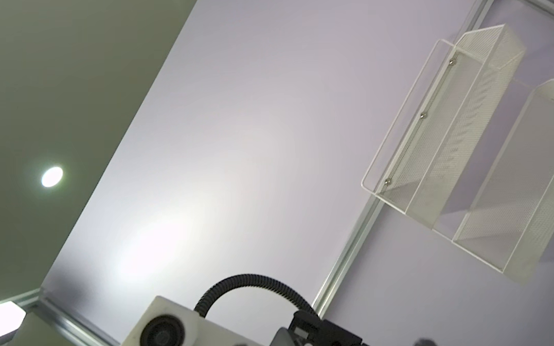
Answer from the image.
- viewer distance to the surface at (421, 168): 0.634 m
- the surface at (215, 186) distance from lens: 0.754 m
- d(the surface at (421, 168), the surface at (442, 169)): 0.117 m
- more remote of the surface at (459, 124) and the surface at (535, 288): the surface at (535, 288)
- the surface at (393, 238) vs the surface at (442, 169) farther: the surface at (393, 238)
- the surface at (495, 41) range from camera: 0.483 m
